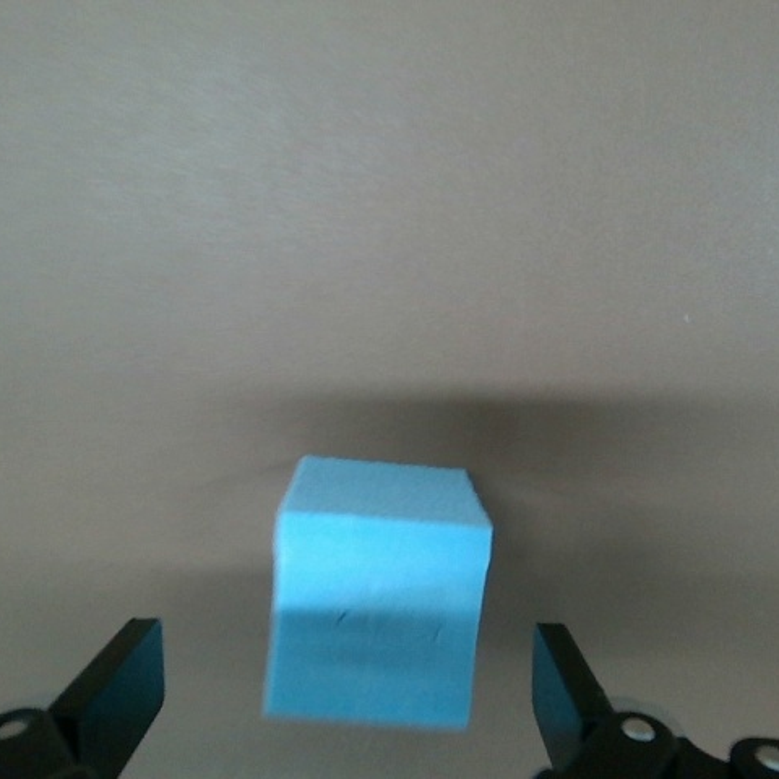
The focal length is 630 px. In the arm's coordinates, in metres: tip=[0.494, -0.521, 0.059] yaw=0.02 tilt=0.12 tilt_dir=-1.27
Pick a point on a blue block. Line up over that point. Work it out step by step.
Blue block: at (377, 594)
Spot straight below the gripper: (350, 634)
Offset right in the image ≈ 0.007 m
Offset up in the image ≈ 0.015 m
Image right, in the arm's axes = (cos(yaw), sin(yaw)) = (cos(0.02), sin(0.02)) = (1.000, 0.020)
Image up, in the arm's axes = (-sin(yaw), cos(yaw)) = (-0.020, 1.000)
Move = offset right * image right + offset up * image up = 0.007 * (1.000, 0.020) + 0.015 * (-0.020, 1.000) = (0.007, 0.015) m
New position = tip + move = (0.494, -0.521) + (0.007, 0.015) = (0.501, -0.506) m
Length of the move = sqrt(0.007^2 + 0.015^2) = 0.017 m
Lined up before moving (within 0.02 m)? 0.017 < 0.02, so yes
